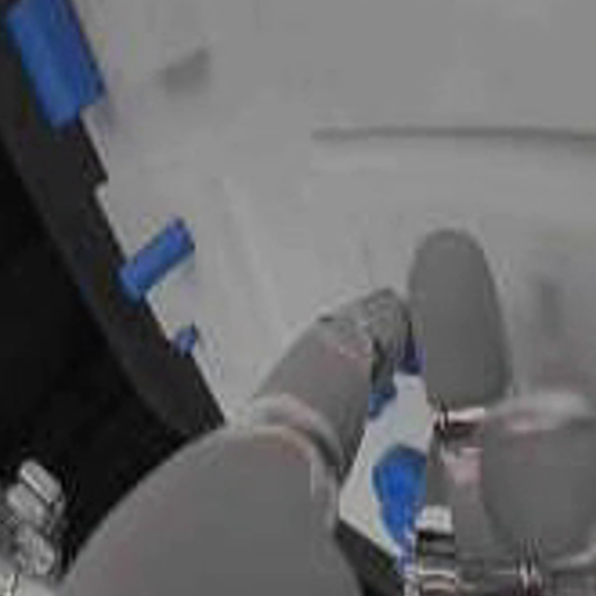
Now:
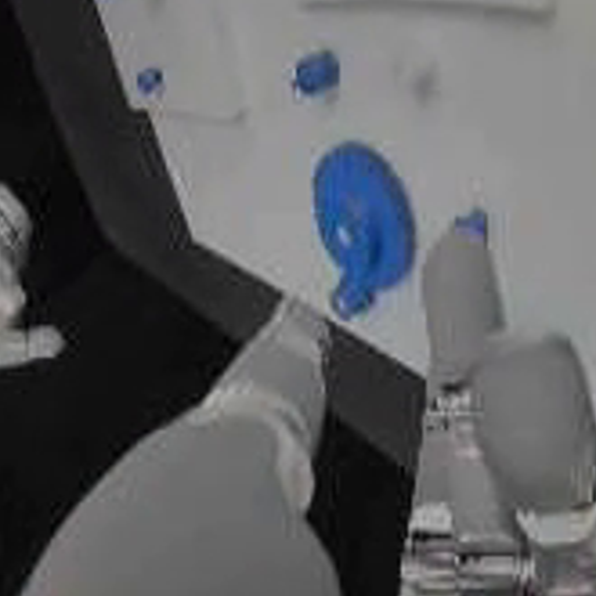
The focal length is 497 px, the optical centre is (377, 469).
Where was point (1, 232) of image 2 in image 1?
[36, 513]
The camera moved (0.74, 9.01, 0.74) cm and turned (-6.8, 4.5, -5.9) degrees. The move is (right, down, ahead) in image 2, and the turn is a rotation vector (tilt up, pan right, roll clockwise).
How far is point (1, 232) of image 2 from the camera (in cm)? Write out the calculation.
Same point in image 1: (36, 513)
Lens distortion: too large to triangulate
Depth ~ 25.1 cm
